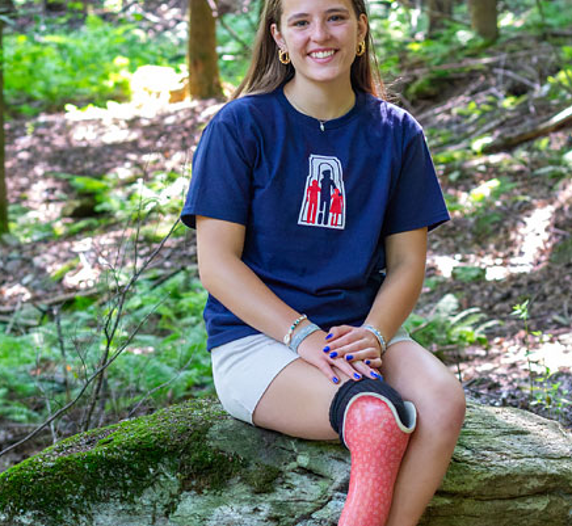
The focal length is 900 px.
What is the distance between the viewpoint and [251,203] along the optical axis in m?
3.17

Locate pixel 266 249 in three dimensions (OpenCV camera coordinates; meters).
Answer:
(-0.07, -0.04, 3.15)

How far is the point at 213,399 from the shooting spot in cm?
365

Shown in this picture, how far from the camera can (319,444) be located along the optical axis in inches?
124

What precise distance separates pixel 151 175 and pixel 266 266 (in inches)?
362

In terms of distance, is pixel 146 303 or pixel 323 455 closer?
pixel 323 455

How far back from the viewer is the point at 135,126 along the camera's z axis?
563 inches

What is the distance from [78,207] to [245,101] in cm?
877

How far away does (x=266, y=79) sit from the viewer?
3.37m

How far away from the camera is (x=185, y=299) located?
7.09 metres

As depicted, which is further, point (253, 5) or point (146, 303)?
point (253, 5)

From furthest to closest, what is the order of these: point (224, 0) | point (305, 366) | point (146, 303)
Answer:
1. point (224, 0)
2. point (146, 303)
3. point (305, 366)

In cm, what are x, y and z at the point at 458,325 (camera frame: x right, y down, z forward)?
(126, 46, 654)

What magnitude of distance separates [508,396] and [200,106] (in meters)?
9.79

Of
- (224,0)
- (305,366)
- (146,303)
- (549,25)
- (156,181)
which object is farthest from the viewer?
(224,0)

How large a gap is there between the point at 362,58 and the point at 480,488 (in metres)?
1.64

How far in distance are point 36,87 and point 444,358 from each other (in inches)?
493

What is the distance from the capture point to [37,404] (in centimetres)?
627

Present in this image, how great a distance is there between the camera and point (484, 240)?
332 inches

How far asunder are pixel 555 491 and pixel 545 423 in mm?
430

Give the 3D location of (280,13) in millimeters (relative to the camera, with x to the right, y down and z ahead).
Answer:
(-19, -882, 3275)

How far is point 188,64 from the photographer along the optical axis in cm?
1452

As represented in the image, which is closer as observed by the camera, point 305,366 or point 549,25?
point 305,366
